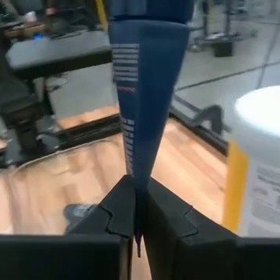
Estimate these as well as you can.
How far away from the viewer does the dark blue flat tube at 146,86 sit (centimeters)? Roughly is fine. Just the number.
8
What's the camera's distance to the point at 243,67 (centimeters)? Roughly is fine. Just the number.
355
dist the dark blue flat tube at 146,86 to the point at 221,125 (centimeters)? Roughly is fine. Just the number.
56
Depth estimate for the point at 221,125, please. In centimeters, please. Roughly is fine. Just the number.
60
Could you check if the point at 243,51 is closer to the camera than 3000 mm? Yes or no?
no
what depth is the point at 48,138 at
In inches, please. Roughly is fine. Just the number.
23
